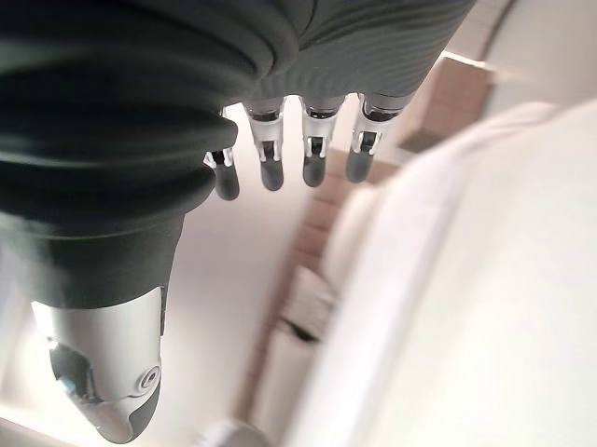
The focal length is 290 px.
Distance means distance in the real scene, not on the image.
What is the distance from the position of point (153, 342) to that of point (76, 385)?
0.067 feet

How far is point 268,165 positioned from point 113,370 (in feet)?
0.409

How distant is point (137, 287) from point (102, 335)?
0.016 metres

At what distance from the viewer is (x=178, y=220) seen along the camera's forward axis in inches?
3.16

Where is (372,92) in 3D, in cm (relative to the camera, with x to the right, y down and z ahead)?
(3.1, -5.1, 10.3)

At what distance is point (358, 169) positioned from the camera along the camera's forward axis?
0.594ft

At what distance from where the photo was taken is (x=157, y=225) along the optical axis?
0.207ft

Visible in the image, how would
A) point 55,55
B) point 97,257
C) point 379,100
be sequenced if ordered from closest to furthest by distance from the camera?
point 55,55
point 97,257
point 379,100

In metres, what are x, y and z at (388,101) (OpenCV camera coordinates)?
(0.039, -0.051, 0.109)

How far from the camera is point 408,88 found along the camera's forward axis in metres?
0.102

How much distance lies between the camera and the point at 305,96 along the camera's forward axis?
114 mm

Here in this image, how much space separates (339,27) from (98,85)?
0.060 meters

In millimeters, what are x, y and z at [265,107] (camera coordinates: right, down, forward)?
(-8, -58, 131)

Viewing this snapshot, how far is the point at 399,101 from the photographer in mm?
110

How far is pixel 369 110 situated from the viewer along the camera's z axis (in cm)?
12.0

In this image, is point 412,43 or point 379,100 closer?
point 412,43

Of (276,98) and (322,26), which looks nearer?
(322,26)

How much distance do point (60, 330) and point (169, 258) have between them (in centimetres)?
3.1

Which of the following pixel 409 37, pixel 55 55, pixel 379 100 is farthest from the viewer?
pixel 379 100

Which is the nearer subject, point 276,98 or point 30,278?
point 30,278

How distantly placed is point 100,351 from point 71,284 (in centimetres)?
2.5

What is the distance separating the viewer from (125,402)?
0.090m

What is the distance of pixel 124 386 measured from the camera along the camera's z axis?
85 mm
